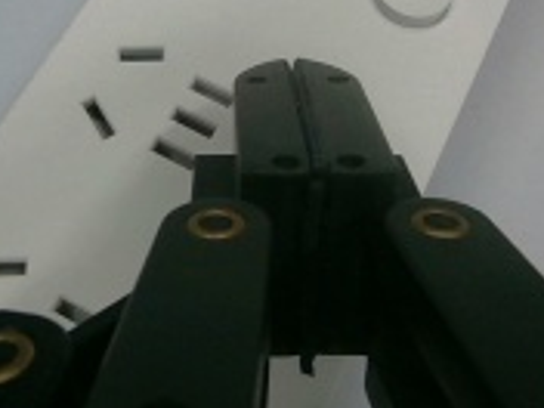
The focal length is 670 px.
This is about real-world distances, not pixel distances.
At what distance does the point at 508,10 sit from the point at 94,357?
13.5 cm

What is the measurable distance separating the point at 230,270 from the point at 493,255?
0.091 ft

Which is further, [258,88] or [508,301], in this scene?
[258,88]

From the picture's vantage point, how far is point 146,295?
0.215 feet

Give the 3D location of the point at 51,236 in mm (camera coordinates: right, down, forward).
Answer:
(-37, 5, 110)

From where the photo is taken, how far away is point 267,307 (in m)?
0.069

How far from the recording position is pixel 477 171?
149 mm

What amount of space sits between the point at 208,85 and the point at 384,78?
3.2 cm

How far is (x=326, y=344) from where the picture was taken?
0.089m

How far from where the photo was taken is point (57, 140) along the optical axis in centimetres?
11.5

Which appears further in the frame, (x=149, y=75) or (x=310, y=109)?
(x=149, y=75)

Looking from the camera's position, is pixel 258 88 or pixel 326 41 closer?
pixel 258 88

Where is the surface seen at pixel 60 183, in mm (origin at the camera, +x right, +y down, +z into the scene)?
(-36, -3, 113)

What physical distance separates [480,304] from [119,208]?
0.217 ft

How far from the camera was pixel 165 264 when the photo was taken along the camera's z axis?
7.0 cm

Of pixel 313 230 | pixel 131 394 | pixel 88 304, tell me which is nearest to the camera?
pixel 131 394

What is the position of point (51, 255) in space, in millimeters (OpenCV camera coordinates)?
(-36, 8, 109)

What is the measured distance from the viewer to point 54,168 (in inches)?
4.47

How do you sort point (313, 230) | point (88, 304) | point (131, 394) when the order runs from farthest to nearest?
1. point (88, 304)
2. point (313, 230)
3. point (131, 394)

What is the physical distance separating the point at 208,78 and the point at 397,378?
65 millimetres

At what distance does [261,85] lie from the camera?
10.2 centimetres

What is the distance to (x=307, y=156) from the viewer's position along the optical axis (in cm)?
8.5

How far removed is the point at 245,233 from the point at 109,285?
4.2 centimetres
